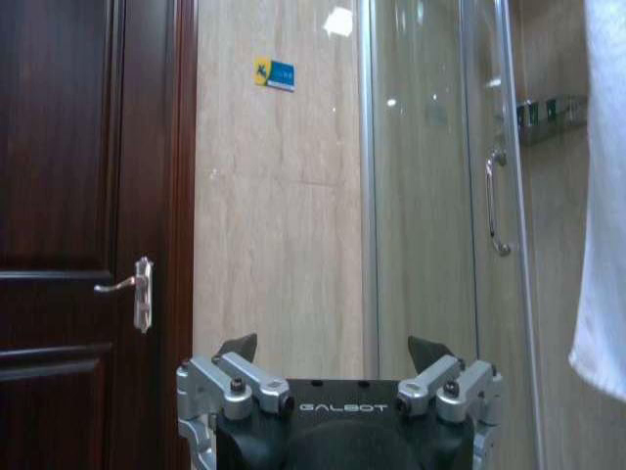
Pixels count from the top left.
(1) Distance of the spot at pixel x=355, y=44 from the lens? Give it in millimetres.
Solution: About 1071 mm
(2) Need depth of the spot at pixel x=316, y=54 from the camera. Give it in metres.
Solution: About 1.011 m
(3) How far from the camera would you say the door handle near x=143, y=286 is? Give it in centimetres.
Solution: About 84.0 cm
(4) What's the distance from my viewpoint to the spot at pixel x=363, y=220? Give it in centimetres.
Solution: About 101.2 cm
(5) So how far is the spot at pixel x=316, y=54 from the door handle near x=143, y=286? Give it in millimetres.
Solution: About 722 mm
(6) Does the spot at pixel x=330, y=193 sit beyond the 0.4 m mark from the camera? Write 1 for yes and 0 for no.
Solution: 1
